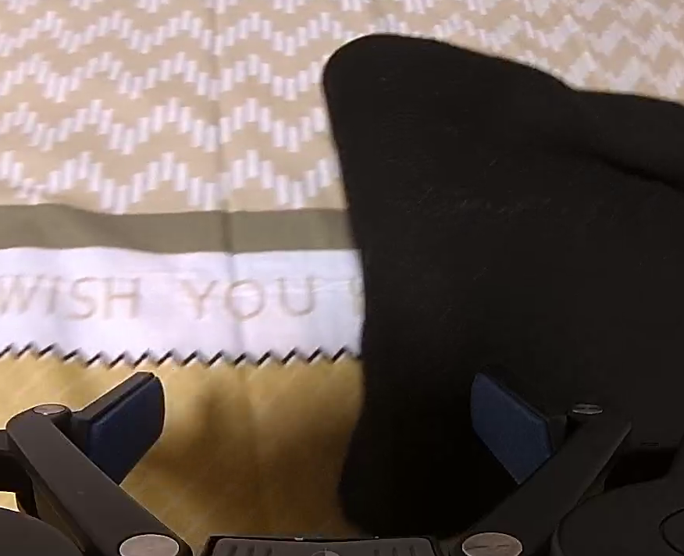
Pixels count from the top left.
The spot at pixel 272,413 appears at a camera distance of twenty-one centimetres.
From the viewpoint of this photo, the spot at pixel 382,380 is eighteen centimetres away.
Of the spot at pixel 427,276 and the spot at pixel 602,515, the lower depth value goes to the spot at pixel 602,515.
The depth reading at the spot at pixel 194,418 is twenty-one centimetres.
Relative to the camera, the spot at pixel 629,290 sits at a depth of twenty centimetres.
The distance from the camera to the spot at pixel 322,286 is twenty-four centimetres.
